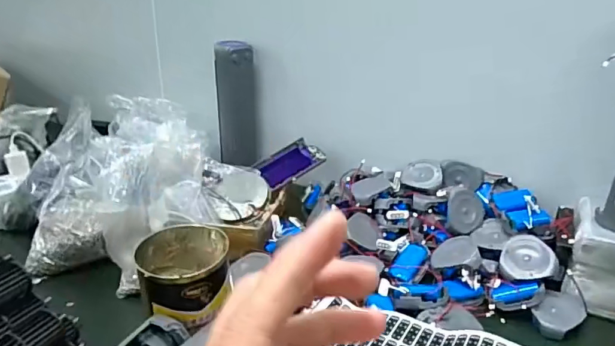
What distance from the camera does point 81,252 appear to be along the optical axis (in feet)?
2.31

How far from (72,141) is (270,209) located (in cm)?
37.2

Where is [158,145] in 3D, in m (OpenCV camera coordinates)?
(-0.226, -0.041, 0.695)

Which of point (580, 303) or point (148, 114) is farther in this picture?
point (148, 114)

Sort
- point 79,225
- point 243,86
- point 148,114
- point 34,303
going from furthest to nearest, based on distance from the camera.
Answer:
point 148,114, point 243,86, point 79,225, point 34,303

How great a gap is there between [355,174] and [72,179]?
0.50m

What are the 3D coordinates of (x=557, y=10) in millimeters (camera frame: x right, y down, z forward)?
(475, -309, 868)

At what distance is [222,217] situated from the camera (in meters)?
0.79

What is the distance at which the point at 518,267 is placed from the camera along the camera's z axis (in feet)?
2.17

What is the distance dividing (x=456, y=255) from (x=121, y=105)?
810 mm

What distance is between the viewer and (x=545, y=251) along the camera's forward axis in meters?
0.66

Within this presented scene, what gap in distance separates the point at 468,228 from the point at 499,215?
5.3cm

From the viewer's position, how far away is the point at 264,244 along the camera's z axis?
2.462 feet

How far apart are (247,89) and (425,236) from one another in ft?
1.51

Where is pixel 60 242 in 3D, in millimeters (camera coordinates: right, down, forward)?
(-375, 106, 694)

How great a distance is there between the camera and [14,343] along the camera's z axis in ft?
1.64

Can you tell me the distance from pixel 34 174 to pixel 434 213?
70.4cm

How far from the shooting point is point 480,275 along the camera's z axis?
0.69 m

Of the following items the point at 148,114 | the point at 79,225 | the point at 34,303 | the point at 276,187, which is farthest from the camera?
the point at 148,114

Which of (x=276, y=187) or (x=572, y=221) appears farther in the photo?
(x=276, y=187)

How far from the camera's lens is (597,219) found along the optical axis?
2.162 ft

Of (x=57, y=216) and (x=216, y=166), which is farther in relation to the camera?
(x=216, y=166)

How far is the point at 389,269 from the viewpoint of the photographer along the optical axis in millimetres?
696
